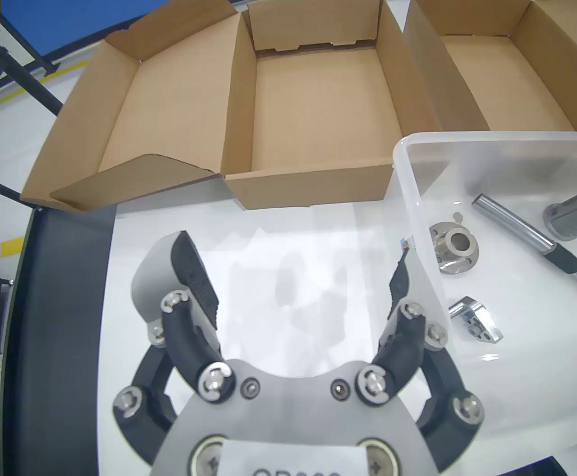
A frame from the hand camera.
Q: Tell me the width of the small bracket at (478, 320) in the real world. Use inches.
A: 1.0 inches.
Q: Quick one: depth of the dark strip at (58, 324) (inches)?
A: 9.9 inches.
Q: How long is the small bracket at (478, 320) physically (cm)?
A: 4.8 centimetres.
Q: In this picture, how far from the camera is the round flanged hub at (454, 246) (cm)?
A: 21.1 centimetres.
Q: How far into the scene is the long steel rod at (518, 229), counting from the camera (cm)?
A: 20.9 centimetres.
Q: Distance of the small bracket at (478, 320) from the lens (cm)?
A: 18.4 centimetres.
